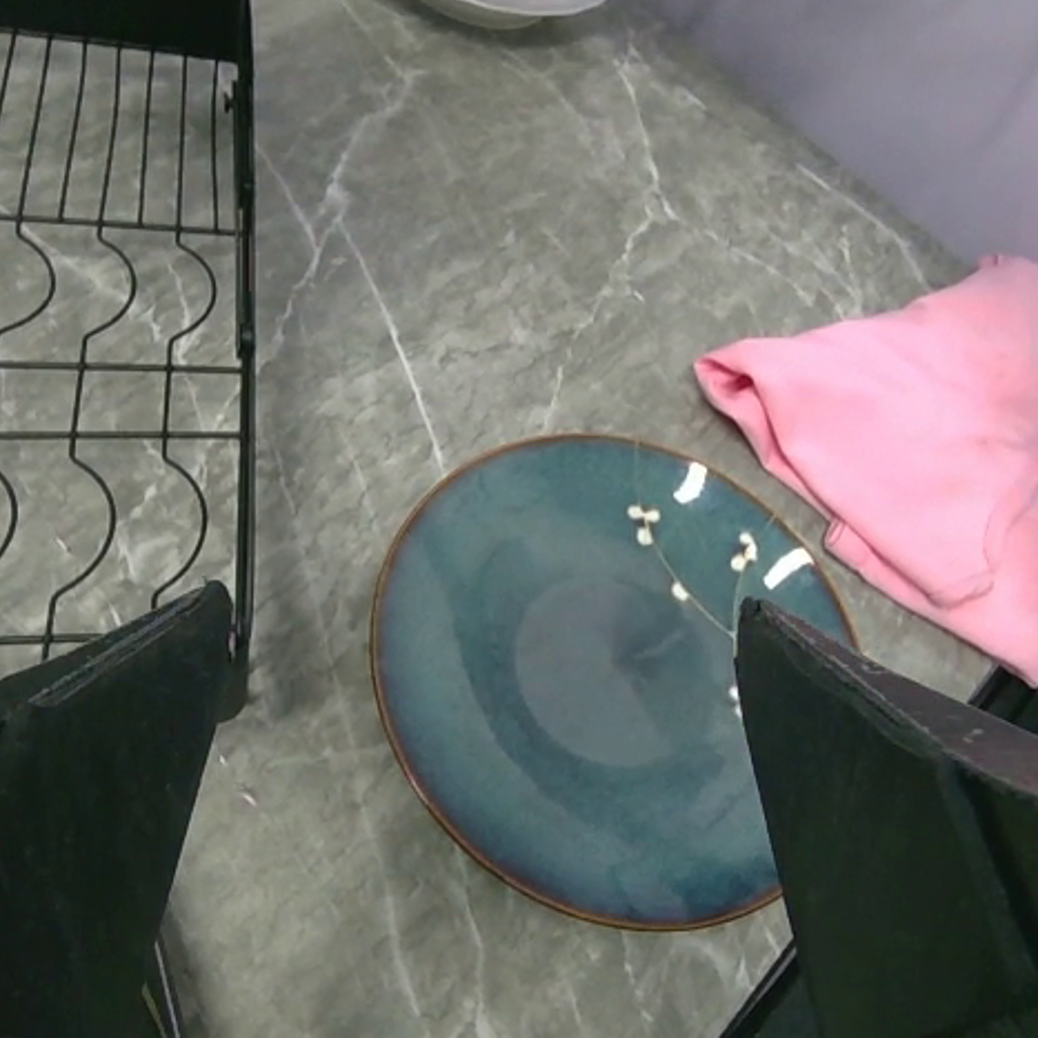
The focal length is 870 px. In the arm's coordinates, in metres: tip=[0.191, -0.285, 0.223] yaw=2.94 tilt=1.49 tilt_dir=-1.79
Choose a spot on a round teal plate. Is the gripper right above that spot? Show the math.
Round teal plate: at (561, 587)
Where the gripper would land: (351, 876)
Offset right in the image ≈ 0.077 m
Offset up in the image ≈ 0.125 m
Image right, in the arm's axes = (cos(yaw), sin(yaw)) = (cos(2.94), sin(2.94)) = (-0.980, 0.200)
Image up, in the arm's axes = (-sin(yaw), cos(yaw)) = (-0.200, -0.980)
Move = offset right × image right + offset up × image up = 0.077 × (-0.980, 0.200) + 0.125 × (-0.200, -0.980) = (-0.100, -0.107) m
New position = tip + move = (0.191, -0.285) + (-0.100, -0.107) = (0.091, -0.392) m
Distance to move = √((-0.100)² + (-0.107)²) = 0.146 m
Lined up (within 0.02 m)? 0.146 ≥ 0.02, so no
